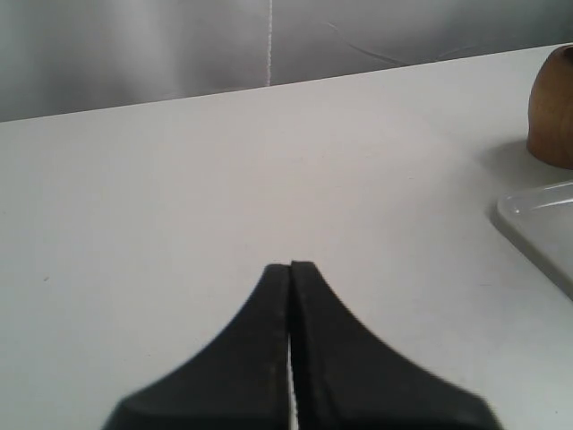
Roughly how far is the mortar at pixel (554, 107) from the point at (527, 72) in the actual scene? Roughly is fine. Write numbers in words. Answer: Twenty-four centimetres
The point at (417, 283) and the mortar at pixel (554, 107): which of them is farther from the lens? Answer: The mortar at pixel (554, 107)
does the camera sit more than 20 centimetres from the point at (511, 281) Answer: Yep
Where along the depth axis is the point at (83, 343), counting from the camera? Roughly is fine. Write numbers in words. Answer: Thirty-seven centimetres
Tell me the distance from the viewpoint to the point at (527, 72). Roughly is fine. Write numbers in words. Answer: Sixty-two centimetres
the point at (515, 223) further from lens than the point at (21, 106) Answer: Nope
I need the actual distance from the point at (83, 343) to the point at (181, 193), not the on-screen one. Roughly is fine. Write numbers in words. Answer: Seventeen centimetres
